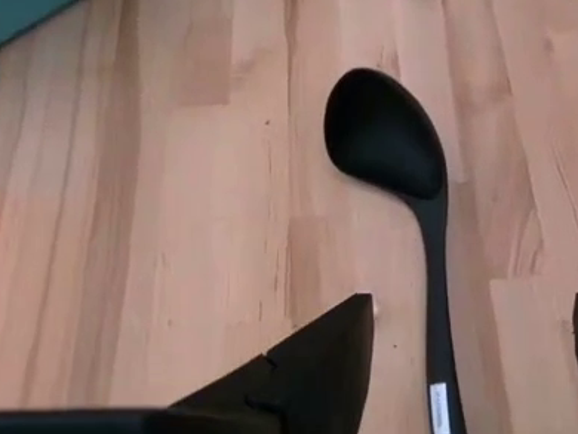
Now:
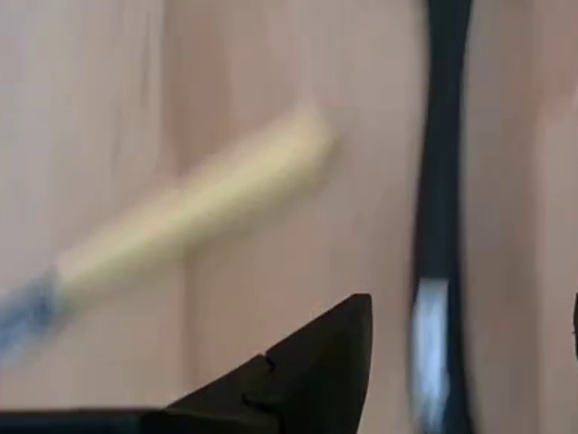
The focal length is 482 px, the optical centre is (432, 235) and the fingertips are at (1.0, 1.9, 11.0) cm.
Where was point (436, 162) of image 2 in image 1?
[436, 291]
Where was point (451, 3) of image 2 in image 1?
[434, 217]
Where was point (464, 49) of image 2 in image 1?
[445, 239]
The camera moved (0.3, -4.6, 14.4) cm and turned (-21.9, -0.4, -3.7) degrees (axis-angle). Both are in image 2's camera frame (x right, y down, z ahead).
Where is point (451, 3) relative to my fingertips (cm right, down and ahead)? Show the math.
In image 1: (434, 217)
Lens distortion: too large to triangulate
Depth by eye ≈ 17.7 cm
Right of the camera = (x - centre x) · depth / focal length = (451 - 432) · 17.7 / 482 = 0.7 cm
Down from the camera = (y - centre y) · depth / focal length = (3 - 235) · 17.7 / 482 = -8.5 cm
From the fingertips = (right, down, depth) - fingertips = (0.7, -8.5, 17.7) - (1.0, 1.9, 11.0) = (-0.3, -10.4, 6.7) cm
Would closing now pinch that exact spot? no
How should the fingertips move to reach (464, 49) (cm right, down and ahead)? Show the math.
In image 1: (445, 239)
Lens distortion: too large to triangulate
Depth by eye ≈ 18.0 cm
Right of the camera = (x - centre x) · depth / focal length = (464 - 432) · 18.0 / 482 = 1.2 cm
Down from the camera = (y - centre y) · depth / focal length = (49 - 235) · 18.0 / 482 = -6.9 cm
From the fingertips = (right, down, depth) - fingertips = (1.2, -6.9, 18.0) - (1.0, 1.9, 11.0) = (0.2, -8.8, 7.0) cm
Would closing now pinch that exact spot? no
